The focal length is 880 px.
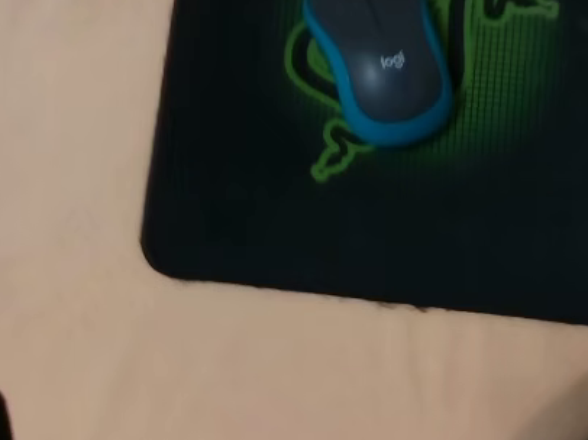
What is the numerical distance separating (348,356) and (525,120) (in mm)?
145

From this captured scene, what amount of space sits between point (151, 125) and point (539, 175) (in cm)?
19.2

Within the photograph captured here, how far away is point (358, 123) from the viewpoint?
411 millimetres

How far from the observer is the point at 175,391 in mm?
412

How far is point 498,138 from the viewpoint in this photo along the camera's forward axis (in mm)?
429

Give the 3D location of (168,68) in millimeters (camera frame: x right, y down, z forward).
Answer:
(-61, -75, 439)

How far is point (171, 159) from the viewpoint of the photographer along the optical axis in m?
0.43

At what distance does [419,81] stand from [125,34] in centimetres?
14.9

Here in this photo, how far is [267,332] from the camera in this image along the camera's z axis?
0.42 m

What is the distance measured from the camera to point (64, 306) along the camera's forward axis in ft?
1.38

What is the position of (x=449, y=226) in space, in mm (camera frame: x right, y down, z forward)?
(76, 3, 422)

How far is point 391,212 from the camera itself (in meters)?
0.42

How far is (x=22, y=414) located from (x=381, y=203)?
19.3cm

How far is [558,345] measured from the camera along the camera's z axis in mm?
413

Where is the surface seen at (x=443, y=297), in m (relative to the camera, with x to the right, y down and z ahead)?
(0.072, 0.037, 0.417)

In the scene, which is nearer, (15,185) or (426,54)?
(426,54)

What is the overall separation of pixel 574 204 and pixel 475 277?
0.198 feet

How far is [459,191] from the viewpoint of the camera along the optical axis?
425 millimetres

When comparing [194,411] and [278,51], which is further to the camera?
[278,51]

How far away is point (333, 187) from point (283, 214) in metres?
0.03
